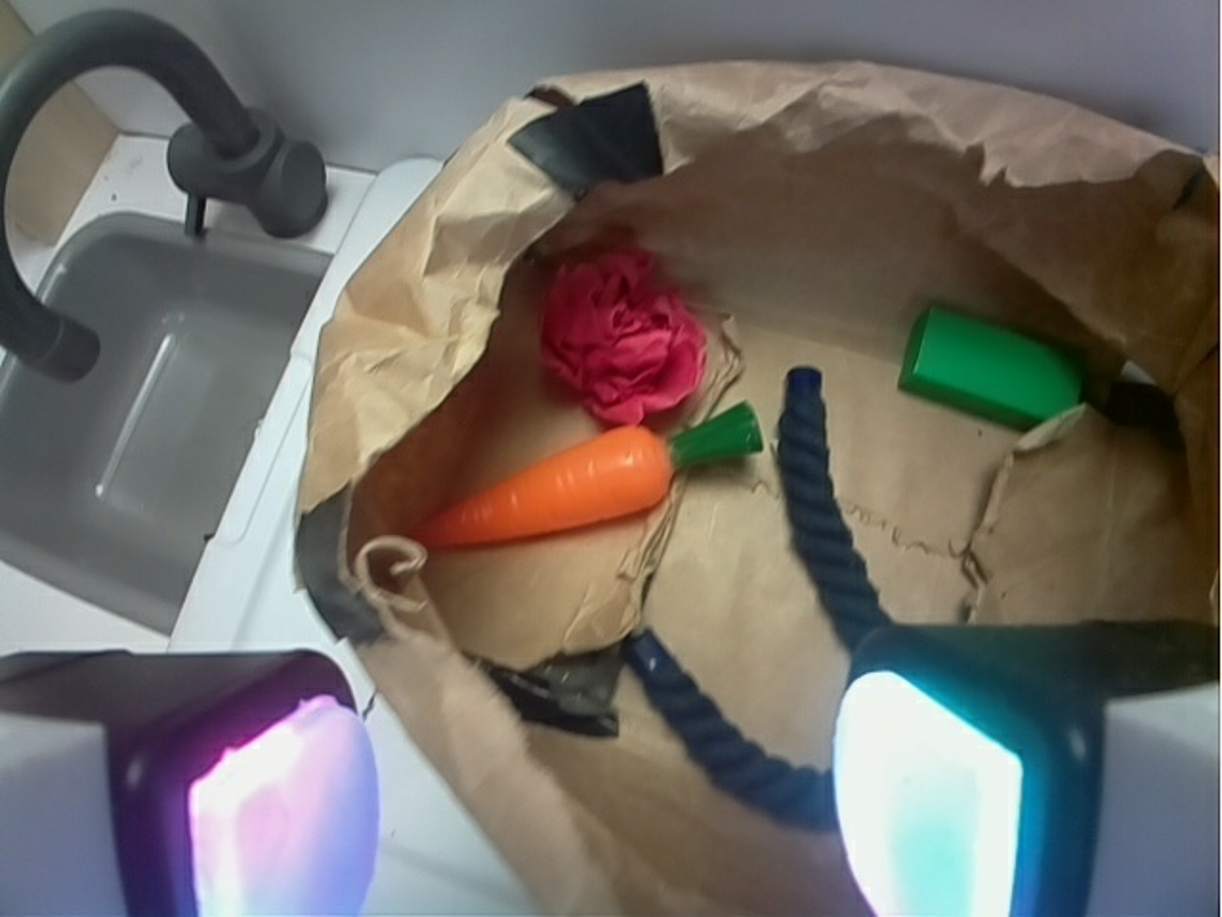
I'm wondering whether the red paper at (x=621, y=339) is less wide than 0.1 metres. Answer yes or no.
Yes
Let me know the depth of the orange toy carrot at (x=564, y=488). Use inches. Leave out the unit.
8
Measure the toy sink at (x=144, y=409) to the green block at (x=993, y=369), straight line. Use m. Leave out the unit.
0.41
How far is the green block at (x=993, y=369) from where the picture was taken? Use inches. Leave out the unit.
9
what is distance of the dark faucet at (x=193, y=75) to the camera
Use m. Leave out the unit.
0.23
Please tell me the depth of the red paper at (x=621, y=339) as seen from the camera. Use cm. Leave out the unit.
20
